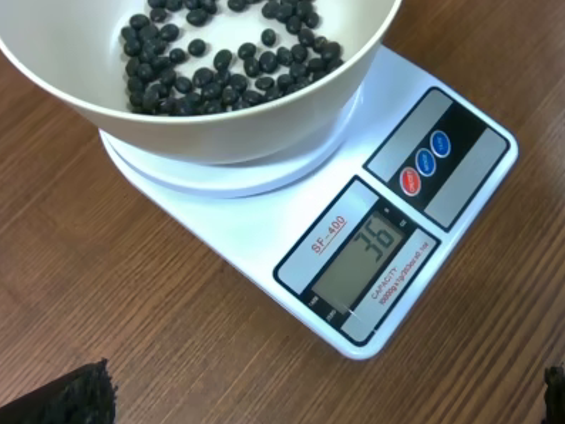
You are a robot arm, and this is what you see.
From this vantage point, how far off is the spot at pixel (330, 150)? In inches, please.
9.2
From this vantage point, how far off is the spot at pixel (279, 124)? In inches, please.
6.9
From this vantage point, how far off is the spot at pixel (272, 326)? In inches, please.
9.2
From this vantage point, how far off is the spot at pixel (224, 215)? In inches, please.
9.1
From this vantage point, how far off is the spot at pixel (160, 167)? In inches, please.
8.9
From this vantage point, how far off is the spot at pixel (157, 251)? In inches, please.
10.0
